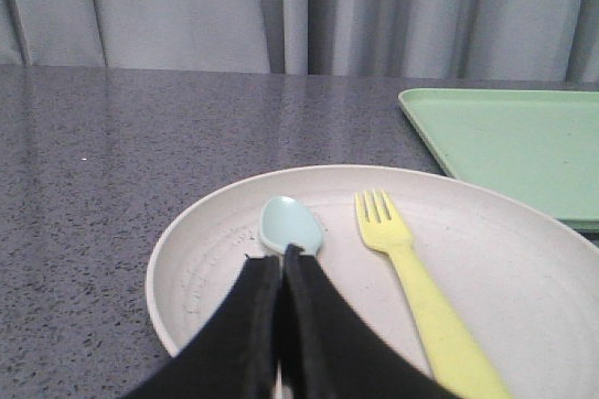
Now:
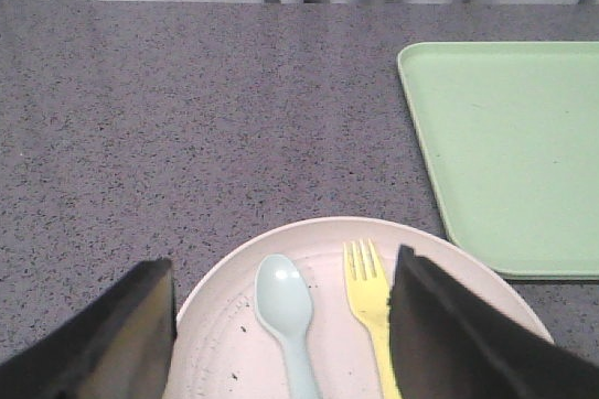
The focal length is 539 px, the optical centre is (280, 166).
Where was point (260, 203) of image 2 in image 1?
hidden
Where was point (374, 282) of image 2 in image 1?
[389, 224]
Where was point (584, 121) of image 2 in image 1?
[587, 135]
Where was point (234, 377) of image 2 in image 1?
hidden
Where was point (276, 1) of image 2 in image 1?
[282, 73]
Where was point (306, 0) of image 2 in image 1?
[309, 73]
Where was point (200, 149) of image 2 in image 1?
[206, 146]
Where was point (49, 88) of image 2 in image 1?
[61, 110]
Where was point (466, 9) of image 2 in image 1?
[459, 81]
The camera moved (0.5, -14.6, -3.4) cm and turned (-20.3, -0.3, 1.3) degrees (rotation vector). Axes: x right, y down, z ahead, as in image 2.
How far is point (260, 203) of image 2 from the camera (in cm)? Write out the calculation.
In image 1: hidden, so can't triangulate
Estimated depth: about 38.2 cm
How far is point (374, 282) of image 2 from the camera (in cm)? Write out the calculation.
In image 1: (389, 224)
Lens distortion: small
With the camera's turn undone = (389, 224) rotated by (20.3, 0.3, -1.3) degrees = (394, 27)
Shift in y = 27 - 282 = -255 px
Pixels from centre = 27 - 166 = -139 px
Depth = (focal length * move down - pixels from centre * move ahead) / shift = (539 * (-14.6) - (-139) * (-3.4)) / (-255) = (-7869.4 - 472.6) / (-255) = -8342 / (-255) = 32.7 cm
